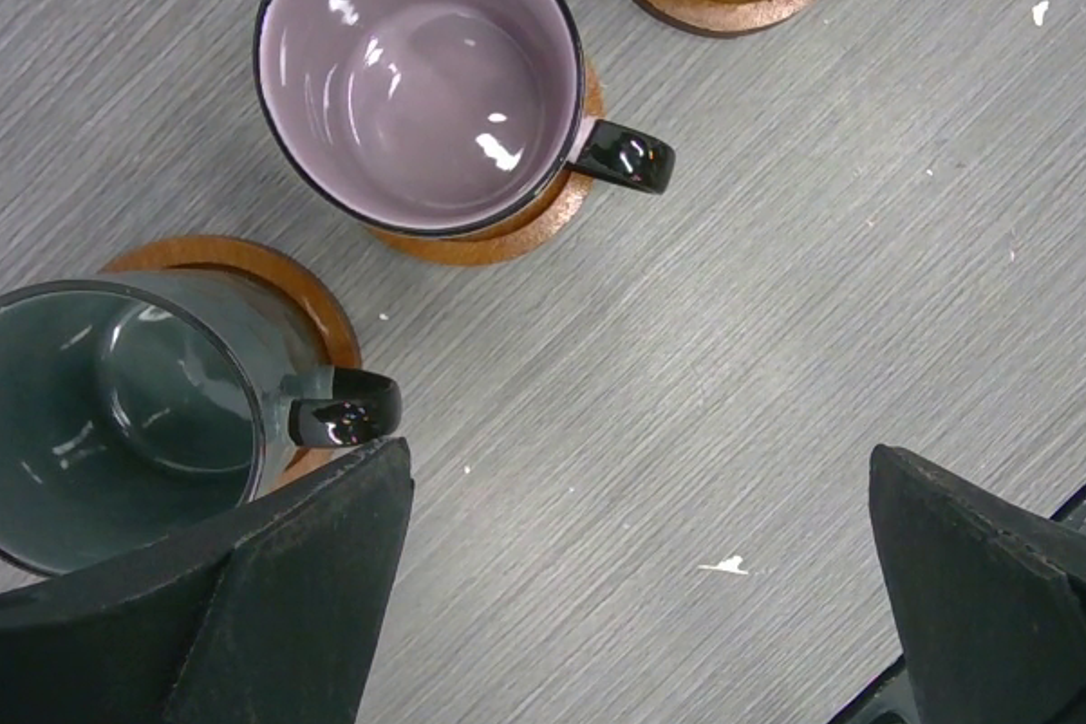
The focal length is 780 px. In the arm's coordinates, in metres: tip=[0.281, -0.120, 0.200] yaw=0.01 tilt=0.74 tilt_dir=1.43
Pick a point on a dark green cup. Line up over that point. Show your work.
Dark green cup: pixel (125, 394)
Spot straight below the gripper: (581, 343)
Gap right in the picture ≈ -0.173 m
Gap up in the picture ≈ -0.014 m
Picture right, in the arm's axes = (cos(yaw), sin(yaw)) = (cos(0.01), sin(0.01)) = (1.000, 0.010)
Picture up, in the arm's axes = (-sin(yaw), cos(yaw)) = (-0.010, 1.000)
Move = gap right * picture right + gap up * picture up = -0.173 * (1.000, 0.010) + (-0.014) * (-0.010, 1.000) = (-0.173, -0.016) m
Target = tip + move = (0.281, -0.120) + (-0.173, -0.016) = (0.108, -0.136) m
Distance to move = sqrt((-0.173)^2 + (-0.016)^2) = 0.174 m
Lined up before moving (within 0.02 m)? 0.174 >= 0.02, so no
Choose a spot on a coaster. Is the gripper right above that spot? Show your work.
Coaster: pixel (711, 9)
Spot straight below the gripper: (581, 343)
Gap right in the picture ≈ 0.050 m
Gap up in the picture ≈ 0.133 m
Picture right, in the arm's axes = (cos(yaw), sin(yaw)) = (cos(0.01), sin(0.01)) = (1.000, 0.010)
Picture up, in the arm's axes = (-sin(yaw), cos(yaw)) = (-0.010, 1.000)
Move = gap right * picture right + gap up * picture up = 0.050 * (1.000, 0.010) + 0.133 * (-0.010, 1.000) = (0.049, 0.134) m
Target = tip + move = (0.281, -0.120) + (0.049, 0.134) = (0.330, 0.014) m
Distance to move = sqrt(0.049^2 + 0.134^2) = 0.143 m
Lined up (within 0.02 m)? 0.143 >= 0.02, so no
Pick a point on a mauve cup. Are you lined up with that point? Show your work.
Mauve cup: pixel (418, 42)
Spot straight below the gripper: (581, 343)
Gap right in the picture ≈ -0.060 m
Gap up in the picture ≈ 0.115 m
Picture right, in the arm's axes = (cos(yaw), sin(yaw)) = (cos(0.01), sin(0.01)) = (1.000, 0.010)
Picture up, in the arm's axes = (-sin(yaw), cos(yaw)) = (-0.010, 1.000)
Move = gap right * picture right + gap up * picture up = -0.060 * (1.000, 0.010) + 0.115 * (-0.010, 1.000) = (-0.061, 0.114) m
Target = tip + move = (0.281, -0.120) + (-0.061, 0.114) = (0.220, -0.006) m
Distance to move = sqrt((-0.061)^2 + 0.114^2) = 0.129 m
Lined up (within 0.02 m)? 0.129 >= 0.02, so no
